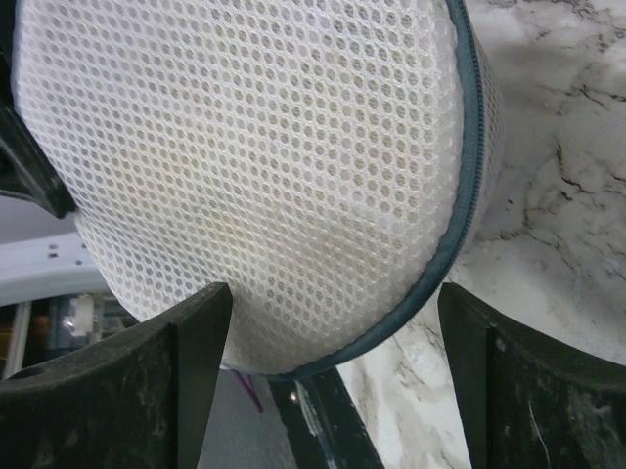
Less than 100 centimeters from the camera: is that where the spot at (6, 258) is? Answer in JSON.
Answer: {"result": true}
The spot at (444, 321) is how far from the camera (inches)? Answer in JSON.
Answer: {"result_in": 5.4}
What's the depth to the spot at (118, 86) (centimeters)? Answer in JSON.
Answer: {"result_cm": 14.4}
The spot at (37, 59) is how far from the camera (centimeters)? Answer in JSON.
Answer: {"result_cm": 15.1}
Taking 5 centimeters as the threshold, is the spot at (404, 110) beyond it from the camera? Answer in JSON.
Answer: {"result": true}
